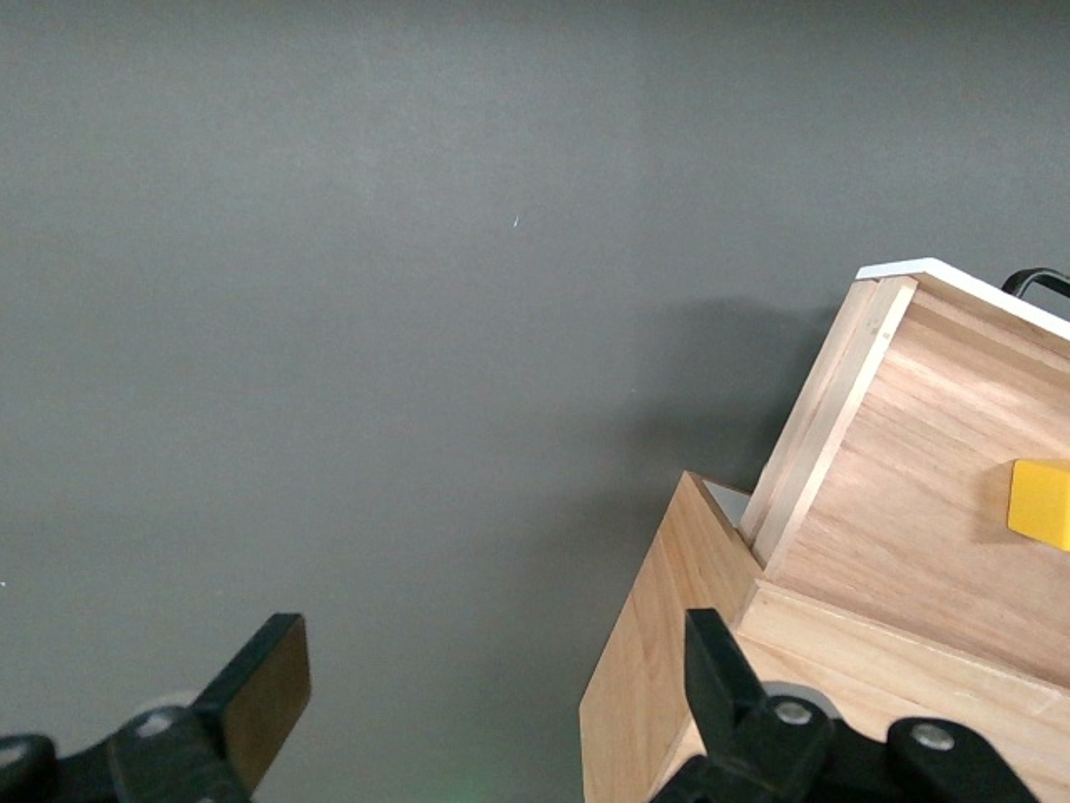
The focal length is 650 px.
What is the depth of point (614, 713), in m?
0.517
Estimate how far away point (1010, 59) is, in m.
0.484
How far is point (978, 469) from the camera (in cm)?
43.6
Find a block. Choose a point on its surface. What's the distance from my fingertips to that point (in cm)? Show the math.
Where the fingertips would meet: pixel (499, 653), depth ≈ 16.4 cm
Block: pixel (1039, 514), depth ≈ 41.8 cm
Ahead = object depth - fingertip depth = 41.8 - 16.4 = 25.4 cm
Right of the fingertips ≈ 33.5 cm
Down from the fingertips ≈ 0.7 cm
Total distance = √(ahead² + right² + down²) = √(25.4² + 33.5² + 0.7²) = 42.0 cm
